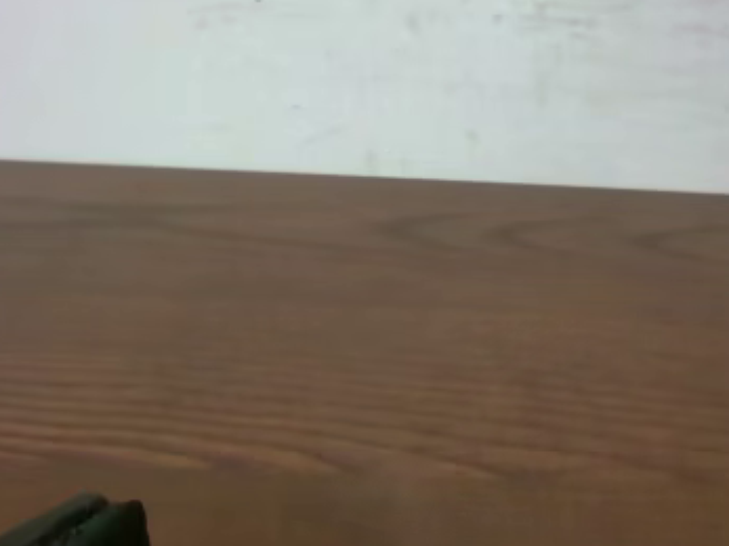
### What is the distance between the camera and the white wall seen at (456, 19)? Use cm.
55.1

### Is the distance from the camera to the spot at (7, 80) greater than the distance to the spot at (540, 265)? Answer yes or no.
Yes

### What's the straight distance from the white wall seen at (456, 19) over to the spot at (7, 80)? Use cm.
38.6

### Report the depth value at the spot at (293, 173). Use cm.
63.6

### For this image, determine the depth of the spot at (459, 414). Use cm.
35.5

### Given the spot at (715, 343) and the spot at (51, 290), return the one farther from the camera.
spot at (51, 290)

### Give me the direct distance from the spot at (293, 173) to the spot at (51, 290). Use cm.
23.7

### I want to know how far the spot at (503, 206) is from the camera. Use cm.
57.0

